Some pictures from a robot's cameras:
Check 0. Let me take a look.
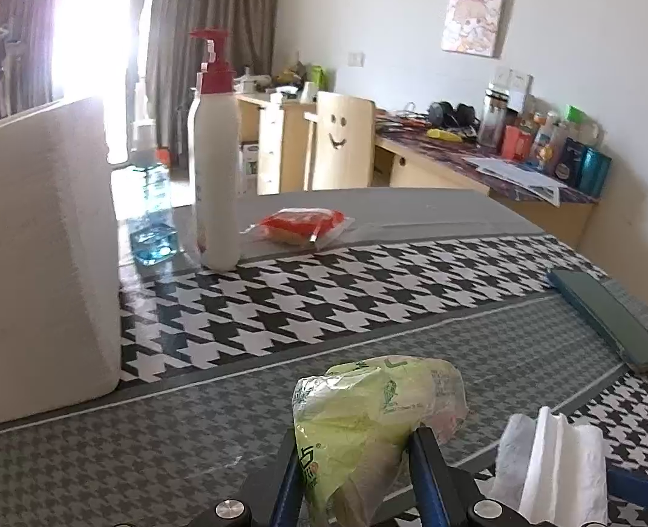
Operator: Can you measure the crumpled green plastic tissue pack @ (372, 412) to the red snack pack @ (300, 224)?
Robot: 10.3 inches
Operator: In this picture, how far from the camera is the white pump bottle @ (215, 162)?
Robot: 10.6 inches
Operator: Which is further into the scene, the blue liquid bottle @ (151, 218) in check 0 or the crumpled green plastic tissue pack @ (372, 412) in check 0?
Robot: the blue liquid bottle
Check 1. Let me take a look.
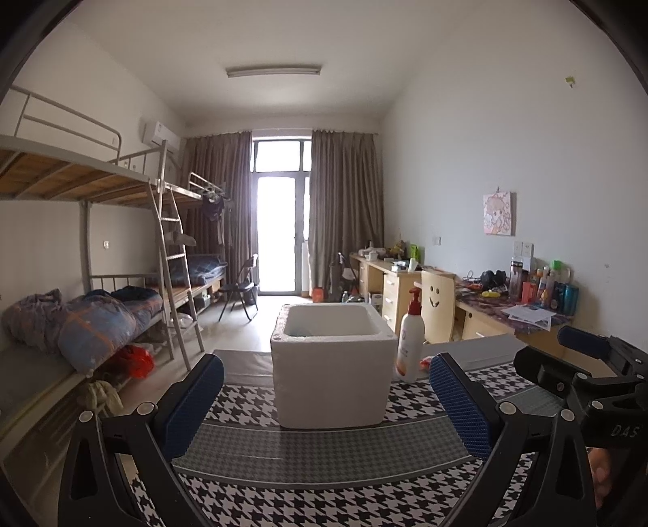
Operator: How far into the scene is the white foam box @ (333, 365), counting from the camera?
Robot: 12.7 inches
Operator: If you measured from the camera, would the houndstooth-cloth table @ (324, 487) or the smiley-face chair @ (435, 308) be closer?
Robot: the houndstooth-cloth table
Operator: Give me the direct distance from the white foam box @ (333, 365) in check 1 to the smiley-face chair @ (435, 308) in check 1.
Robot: 45.6 inches
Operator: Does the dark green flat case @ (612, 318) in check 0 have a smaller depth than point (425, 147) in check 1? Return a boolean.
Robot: true
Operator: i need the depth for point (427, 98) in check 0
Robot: 62.4 inches
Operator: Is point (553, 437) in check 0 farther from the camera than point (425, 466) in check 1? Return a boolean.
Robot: false
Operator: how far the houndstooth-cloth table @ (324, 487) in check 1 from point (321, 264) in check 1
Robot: 144.9 inches
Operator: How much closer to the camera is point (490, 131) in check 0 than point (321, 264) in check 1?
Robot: 108.6 inches
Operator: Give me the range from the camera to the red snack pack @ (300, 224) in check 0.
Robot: 13.8 inches
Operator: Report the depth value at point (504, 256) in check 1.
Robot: 54.1 inches
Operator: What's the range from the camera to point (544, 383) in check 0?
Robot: 8.7 inches
